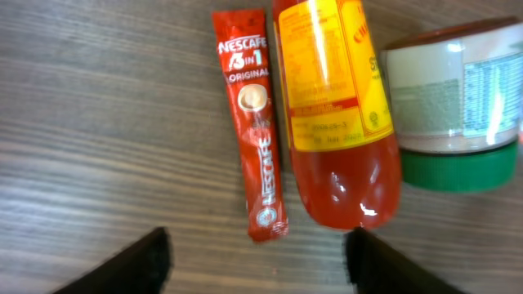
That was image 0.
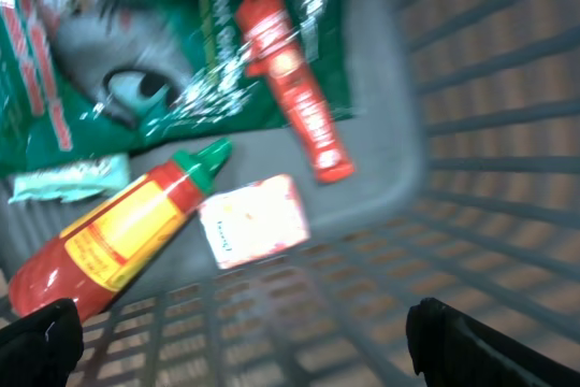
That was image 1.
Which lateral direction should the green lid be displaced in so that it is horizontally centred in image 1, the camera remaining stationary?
right
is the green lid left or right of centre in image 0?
right
